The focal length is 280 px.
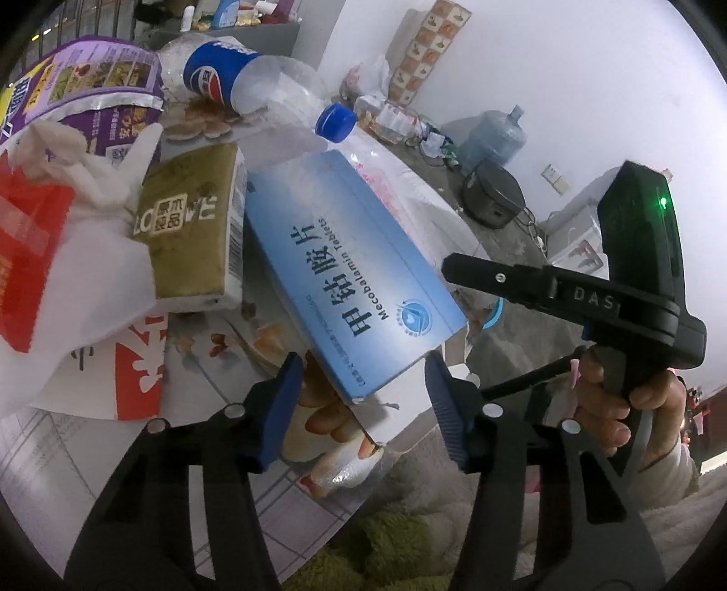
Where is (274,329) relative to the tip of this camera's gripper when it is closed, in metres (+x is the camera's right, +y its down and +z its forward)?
(-0.044, -0.016, 0.001)

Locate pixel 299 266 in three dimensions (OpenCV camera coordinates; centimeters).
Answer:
(-2.6, -0.9, 10.8)

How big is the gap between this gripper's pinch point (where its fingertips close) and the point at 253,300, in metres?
0.064

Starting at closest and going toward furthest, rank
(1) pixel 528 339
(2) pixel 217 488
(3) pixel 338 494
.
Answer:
(2) pixel 217 488, (3) pixel 338 494, (1) pixel 528 339

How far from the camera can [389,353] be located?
0.102 meters

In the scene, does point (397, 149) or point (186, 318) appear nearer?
point (186, 318)

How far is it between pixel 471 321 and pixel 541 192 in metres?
1.551

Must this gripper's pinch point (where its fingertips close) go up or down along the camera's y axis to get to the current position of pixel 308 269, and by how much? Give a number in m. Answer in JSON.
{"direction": "up", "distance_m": 0.043}

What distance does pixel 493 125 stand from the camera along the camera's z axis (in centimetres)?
106.0

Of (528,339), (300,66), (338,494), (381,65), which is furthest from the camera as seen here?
(381,65)

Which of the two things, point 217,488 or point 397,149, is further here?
point 397,149

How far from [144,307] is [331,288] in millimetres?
72

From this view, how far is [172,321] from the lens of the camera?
112 mm

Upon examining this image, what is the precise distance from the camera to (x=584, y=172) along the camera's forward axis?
1046mm

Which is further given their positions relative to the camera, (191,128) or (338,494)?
(191,128)

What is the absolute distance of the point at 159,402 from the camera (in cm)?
9.2

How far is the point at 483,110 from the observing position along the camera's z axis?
1175mm

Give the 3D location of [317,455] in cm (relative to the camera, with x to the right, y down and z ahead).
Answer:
(-2.2, 7.4, 10.9)

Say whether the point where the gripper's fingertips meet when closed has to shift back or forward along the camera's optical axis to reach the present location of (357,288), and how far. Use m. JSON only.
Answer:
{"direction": "back", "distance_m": 0.020}

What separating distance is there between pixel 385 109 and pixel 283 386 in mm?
1374

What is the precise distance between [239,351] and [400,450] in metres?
0.093

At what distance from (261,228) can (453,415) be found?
0.334 feet

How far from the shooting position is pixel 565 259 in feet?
3.924

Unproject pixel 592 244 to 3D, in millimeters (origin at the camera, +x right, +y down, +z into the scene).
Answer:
(1145, -231, 1044)

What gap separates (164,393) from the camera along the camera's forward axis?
0.095m

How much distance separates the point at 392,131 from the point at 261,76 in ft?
3.749

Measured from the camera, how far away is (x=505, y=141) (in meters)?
1.081
